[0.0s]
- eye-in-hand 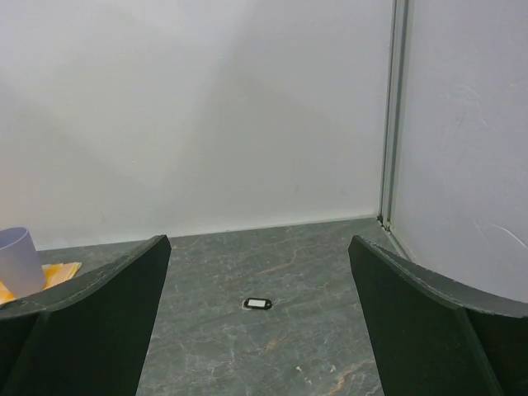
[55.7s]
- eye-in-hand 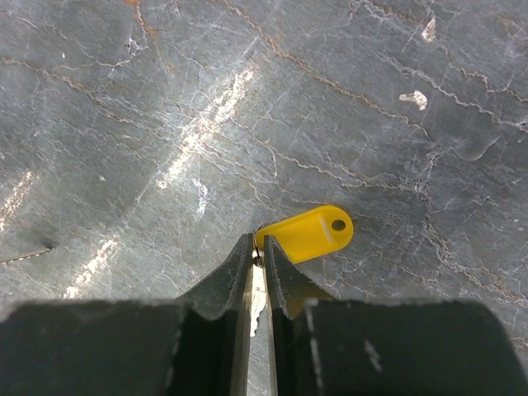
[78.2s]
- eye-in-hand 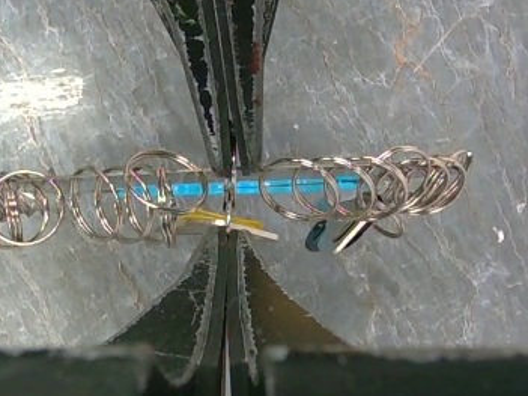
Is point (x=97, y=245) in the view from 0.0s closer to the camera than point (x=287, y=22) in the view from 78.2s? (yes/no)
No

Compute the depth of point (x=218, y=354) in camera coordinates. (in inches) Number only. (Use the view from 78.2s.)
3.2

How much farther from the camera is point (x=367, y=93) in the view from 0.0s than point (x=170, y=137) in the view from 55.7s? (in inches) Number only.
20.8

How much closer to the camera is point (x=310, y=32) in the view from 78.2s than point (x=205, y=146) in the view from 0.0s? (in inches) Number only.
14.0

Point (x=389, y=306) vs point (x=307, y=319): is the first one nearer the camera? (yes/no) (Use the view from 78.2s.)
No

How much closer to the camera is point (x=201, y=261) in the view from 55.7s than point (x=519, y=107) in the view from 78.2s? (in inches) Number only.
9.5

